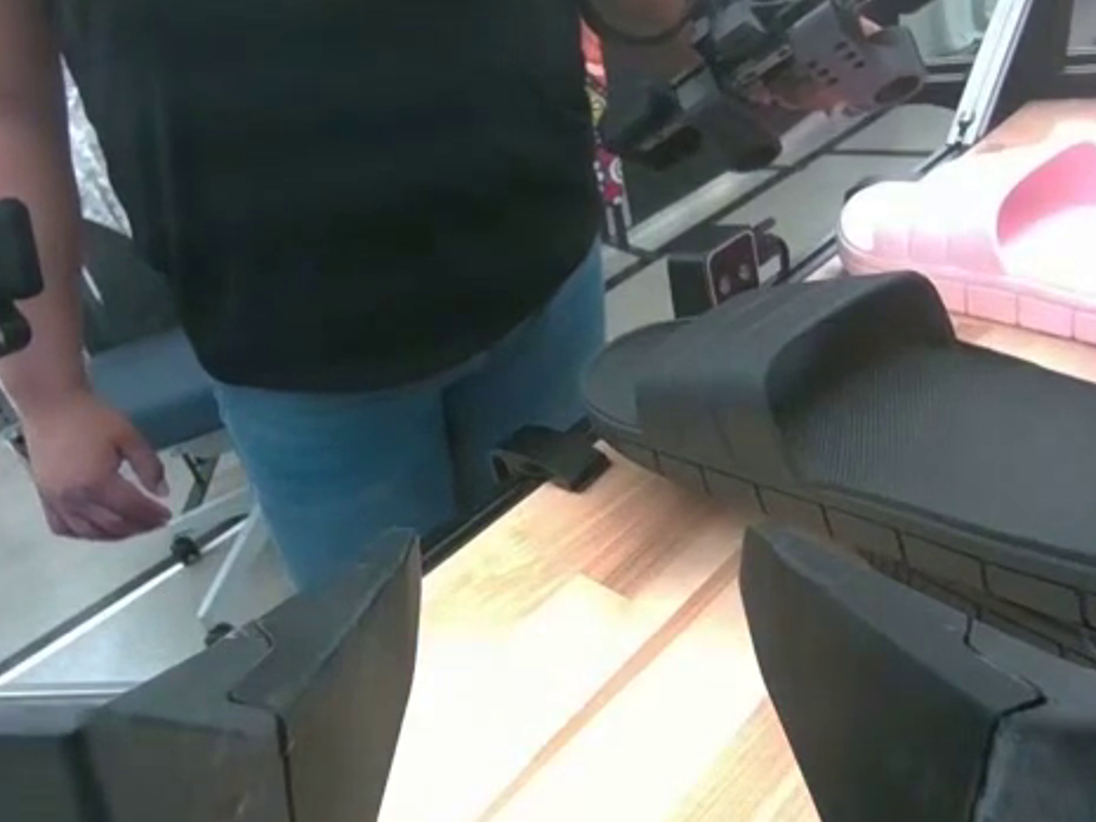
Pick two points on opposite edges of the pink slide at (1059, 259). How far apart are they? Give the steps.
Actual size: about 9.8 cm
Endpoints: (1043, 330), (1087, 140)
Apparent size = sqrt((1087 - 1043)^2 + (330 - 140)^2) = 195 px
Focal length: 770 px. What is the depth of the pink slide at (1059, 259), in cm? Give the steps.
Distance from the camera = focal length * actual size / apparent size = 770 * 9.8 / 195 = 38.7 cm
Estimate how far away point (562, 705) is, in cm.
25.6
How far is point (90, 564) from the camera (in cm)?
198.0
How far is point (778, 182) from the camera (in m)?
3.190
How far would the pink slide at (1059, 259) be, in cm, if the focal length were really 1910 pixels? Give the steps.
Distance from the camera = focal length * actual size / apparent size = 1910 * 9.8 / 195 = 96.0 cm
